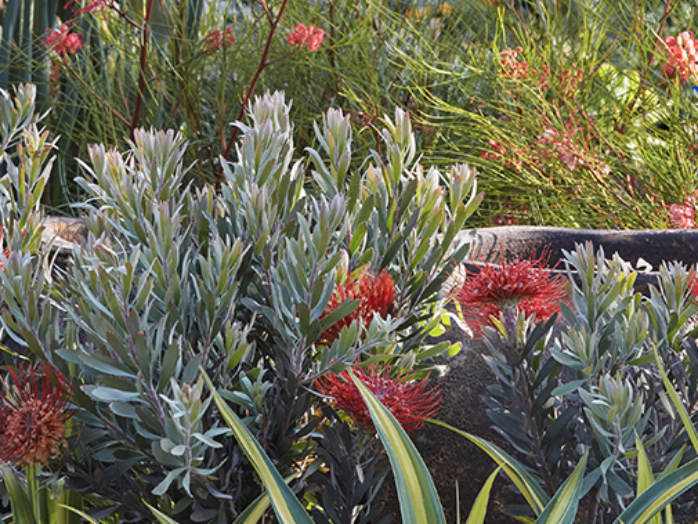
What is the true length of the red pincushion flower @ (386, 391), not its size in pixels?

approx. 0.14 m

